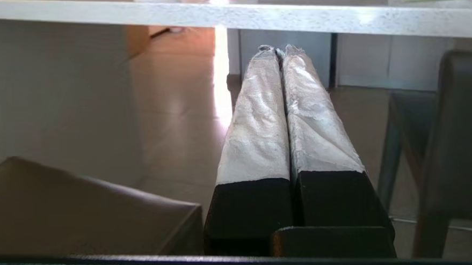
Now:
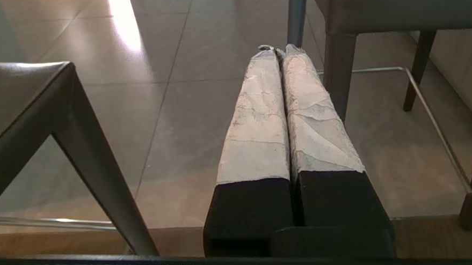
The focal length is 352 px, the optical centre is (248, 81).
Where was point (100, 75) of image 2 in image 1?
[197, 174]
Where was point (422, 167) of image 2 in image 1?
out of view
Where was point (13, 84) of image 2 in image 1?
[159, 218]
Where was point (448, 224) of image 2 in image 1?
out of view
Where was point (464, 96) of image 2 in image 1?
out of view
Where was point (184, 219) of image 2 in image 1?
out of view
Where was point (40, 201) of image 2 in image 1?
out of view
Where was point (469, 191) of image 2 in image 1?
out of view
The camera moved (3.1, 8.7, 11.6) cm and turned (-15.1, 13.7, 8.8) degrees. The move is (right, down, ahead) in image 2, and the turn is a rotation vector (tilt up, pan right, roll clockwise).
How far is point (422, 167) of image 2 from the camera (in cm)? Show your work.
Match in image 1: out of view, so can't triangulate
Estimated depth ≈ 97.1 cm
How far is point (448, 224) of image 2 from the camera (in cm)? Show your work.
Match in image 1: out of view, so can't triangulate
Estimated depth ≈ 83.5 cm
